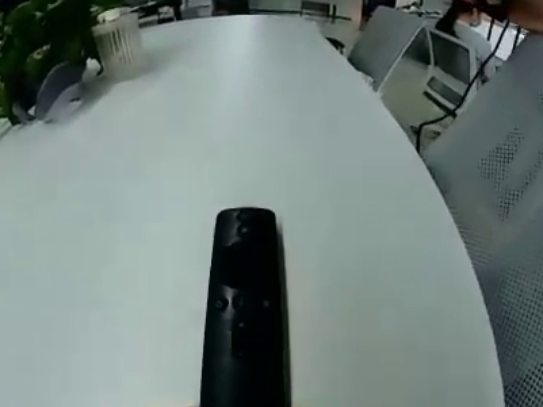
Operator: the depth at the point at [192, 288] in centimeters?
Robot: 15.2
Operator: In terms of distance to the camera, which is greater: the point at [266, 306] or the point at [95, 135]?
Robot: point at [95, 135]
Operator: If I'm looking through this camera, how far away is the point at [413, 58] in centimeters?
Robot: 180.4
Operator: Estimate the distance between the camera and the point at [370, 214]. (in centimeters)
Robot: 20.1
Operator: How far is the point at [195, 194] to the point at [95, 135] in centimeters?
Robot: 18.7
